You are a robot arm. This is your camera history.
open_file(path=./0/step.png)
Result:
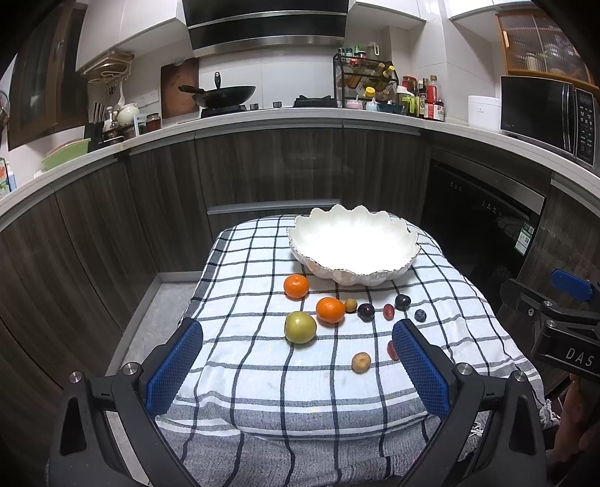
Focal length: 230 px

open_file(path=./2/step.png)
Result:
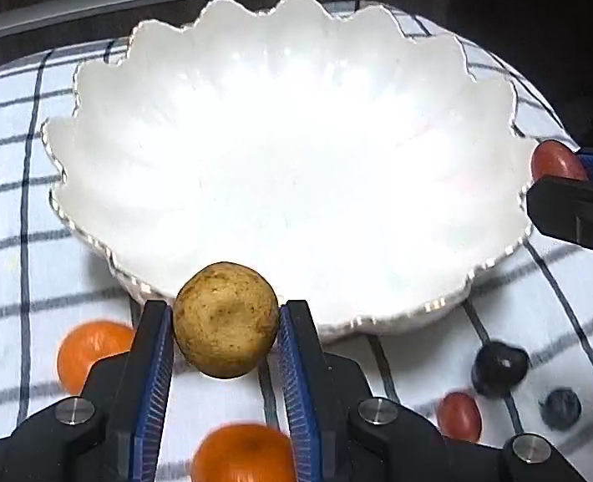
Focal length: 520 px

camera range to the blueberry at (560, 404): 222 mm.
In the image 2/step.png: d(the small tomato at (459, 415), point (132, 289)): 156 mm.
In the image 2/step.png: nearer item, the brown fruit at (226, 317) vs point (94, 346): The brown fruit at (226, 317).
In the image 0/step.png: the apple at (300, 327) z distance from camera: 301 mm.
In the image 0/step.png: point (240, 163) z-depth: 850 mm.
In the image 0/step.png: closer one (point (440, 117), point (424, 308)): Point (424, 308).
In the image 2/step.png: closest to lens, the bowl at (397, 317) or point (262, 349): Point (262, 349).
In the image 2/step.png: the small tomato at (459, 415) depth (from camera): 220 mm.
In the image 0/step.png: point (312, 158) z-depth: 856 mm.
